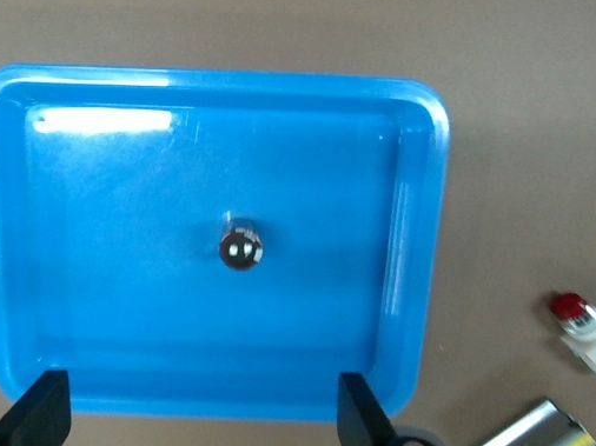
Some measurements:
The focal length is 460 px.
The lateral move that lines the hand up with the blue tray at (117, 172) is 7.8 centimetres left.
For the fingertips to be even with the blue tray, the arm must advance 19.3 centimetres.
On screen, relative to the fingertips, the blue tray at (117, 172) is higher.
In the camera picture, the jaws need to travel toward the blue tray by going up.
